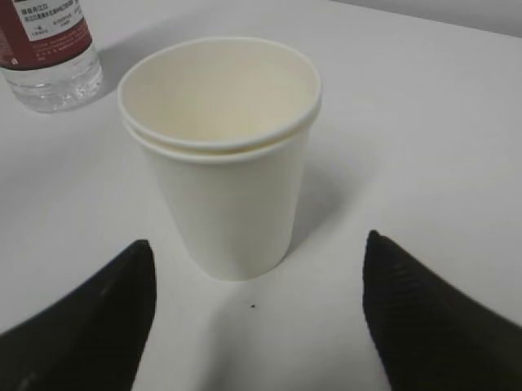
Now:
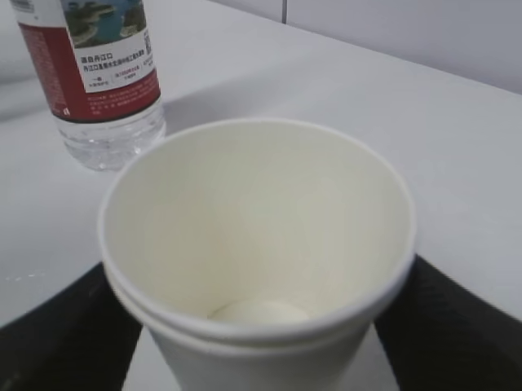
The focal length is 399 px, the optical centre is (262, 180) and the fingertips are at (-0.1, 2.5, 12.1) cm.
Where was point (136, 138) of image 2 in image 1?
[78, 79]
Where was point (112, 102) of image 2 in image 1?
[54, 47]
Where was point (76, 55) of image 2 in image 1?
[16, 8]
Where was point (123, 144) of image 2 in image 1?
[68, 86]
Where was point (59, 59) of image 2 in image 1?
[2, 13]
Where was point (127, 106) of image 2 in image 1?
[67, 50]
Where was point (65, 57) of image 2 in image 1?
[7, 11]
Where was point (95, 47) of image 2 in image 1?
[32, 0]
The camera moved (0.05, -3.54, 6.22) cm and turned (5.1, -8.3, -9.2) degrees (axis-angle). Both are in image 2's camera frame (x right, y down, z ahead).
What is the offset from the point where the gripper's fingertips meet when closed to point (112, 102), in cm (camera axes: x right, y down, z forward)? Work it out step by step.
Match in image 1: (54, 47)
Lens distortion: small, but the point shifts too little to triangulate reliably
Estimated depth ~ 22.0 cm
Right of the camera = (x - centre x) * depth / focal length = (112 - 262) * 22.0 / 399 = -8.3 cm
Down from the camera = (y - centre y) * depth / focal length = (102 - 180) * 22.0 / 399 = -4.3 cm
From the fingertips = (right, down, depth) - fingertips = (-8.3, -4.3, 22.0) - (-0.1, 2.5, 12.1) = (-8.2, -6.8, 9.9) cm
Between the fingers? no
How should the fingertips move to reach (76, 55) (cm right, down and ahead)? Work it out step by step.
Match in image 1: (16, 8)
Lens distortion: small
Corrected for the turn = (16, 8) rotated by (-5.1, 8.3, 9.2) degrees = (120, 30)
Disparity in x = 120 - 76 = 44 px
Pixels from centre = 120 - 262 = -142 px
Depth = (focal length * move right - pixels from centre * move ahead) / disparity = (399 * 0.05 - (-142) * 6.22) / 44 = (19.95 - (-883.24)) / 44 = 903.19 / 44 = 20.5 cm
Right of the camera = (x - centre x) * depth / focal length = (76 - 262) * 20.5 / 399 = -9.6 cm
Down from the camera = (y - centre y) * depth / focal length = (55 - 180) * 20.5 / 399 = -6.4 cm
From the fingertips = (right, down, depth) - fingertips = (-9.6, -6.4, 20.5) - (-0.1, 2.5, 12.1) = (-9.5, -8.9, 8.4) cm
Between the fingers? no
